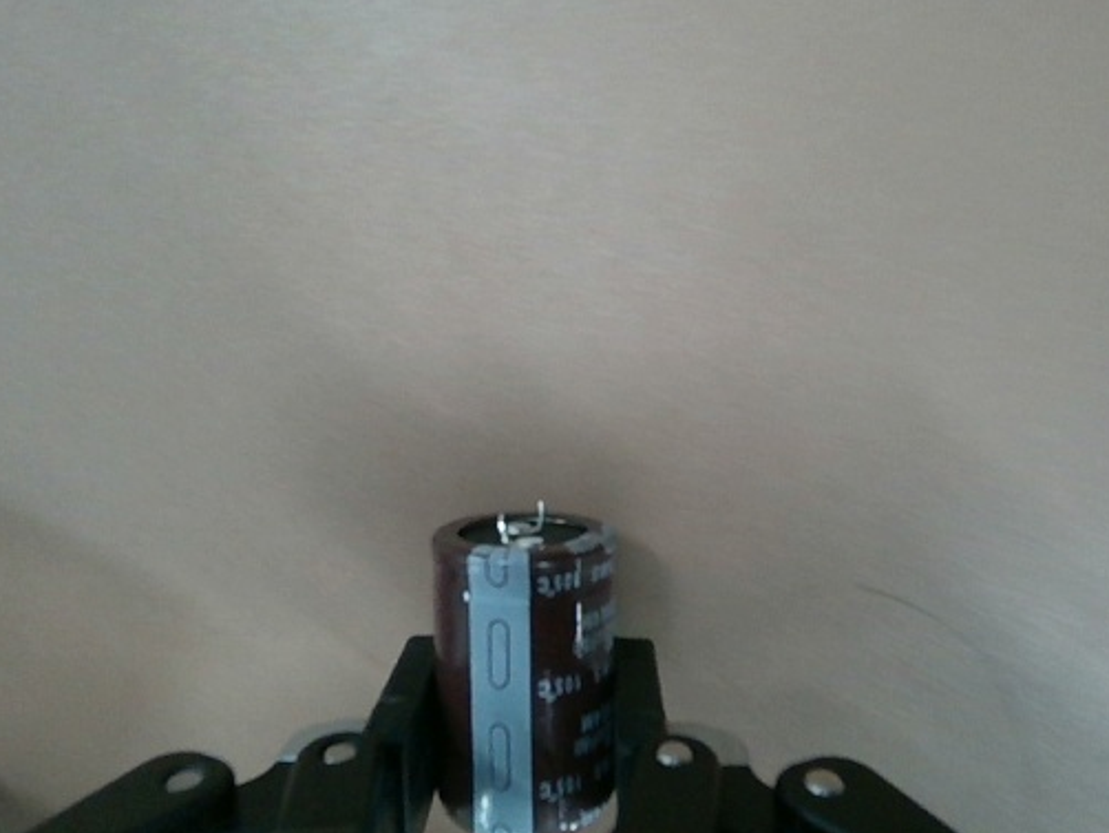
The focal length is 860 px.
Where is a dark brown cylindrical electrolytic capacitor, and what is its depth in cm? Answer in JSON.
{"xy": [522, 582], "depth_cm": 12.7}
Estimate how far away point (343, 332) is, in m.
0.170
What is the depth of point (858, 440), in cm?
16.5
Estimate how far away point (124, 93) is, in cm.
16.9
